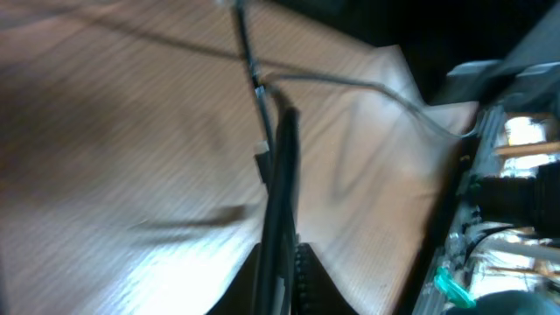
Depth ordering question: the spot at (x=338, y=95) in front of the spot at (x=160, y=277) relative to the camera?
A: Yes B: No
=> B: No
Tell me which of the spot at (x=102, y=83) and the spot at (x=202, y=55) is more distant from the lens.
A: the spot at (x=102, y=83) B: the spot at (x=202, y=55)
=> B: the spot at (x=202, y=55)
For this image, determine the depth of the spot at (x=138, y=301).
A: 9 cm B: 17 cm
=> B: 17 cm
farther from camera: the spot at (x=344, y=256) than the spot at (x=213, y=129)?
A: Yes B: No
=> A: Yes
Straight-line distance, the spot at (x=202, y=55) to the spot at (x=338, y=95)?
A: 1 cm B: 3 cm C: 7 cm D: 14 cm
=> D: 14 cm
